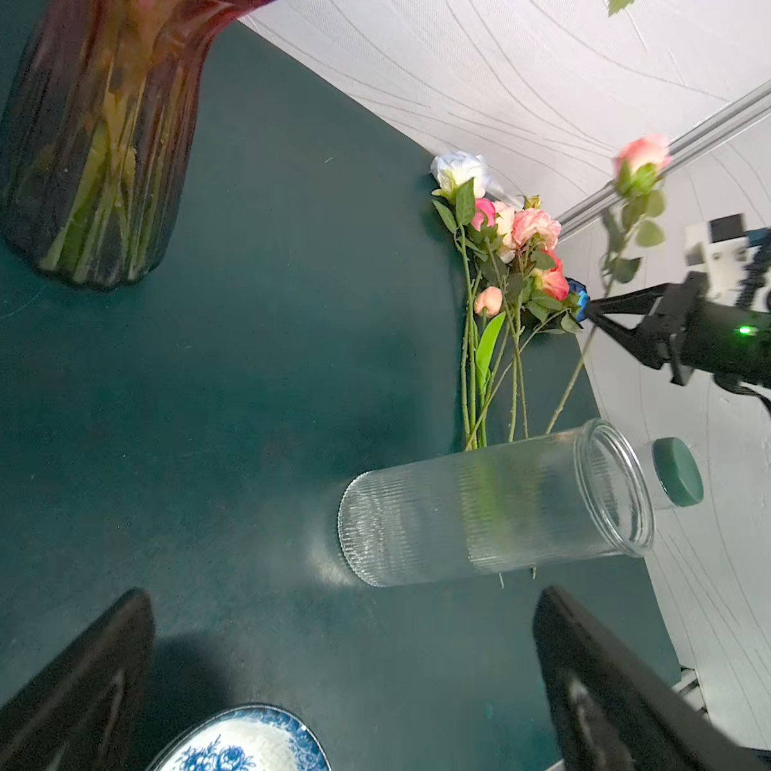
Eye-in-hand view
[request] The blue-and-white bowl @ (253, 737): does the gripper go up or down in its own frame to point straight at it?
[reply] Down
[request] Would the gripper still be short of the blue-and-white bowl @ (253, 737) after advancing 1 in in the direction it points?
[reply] Yes
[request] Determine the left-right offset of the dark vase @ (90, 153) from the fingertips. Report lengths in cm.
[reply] Left by 12.7 cm
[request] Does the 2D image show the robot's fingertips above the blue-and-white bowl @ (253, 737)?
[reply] Yes
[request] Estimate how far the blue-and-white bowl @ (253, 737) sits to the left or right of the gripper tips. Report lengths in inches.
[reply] Left by 1.9 in
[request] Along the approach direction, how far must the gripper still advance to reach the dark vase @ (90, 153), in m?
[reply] 0.177 m
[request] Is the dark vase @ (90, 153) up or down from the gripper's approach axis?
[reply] Up
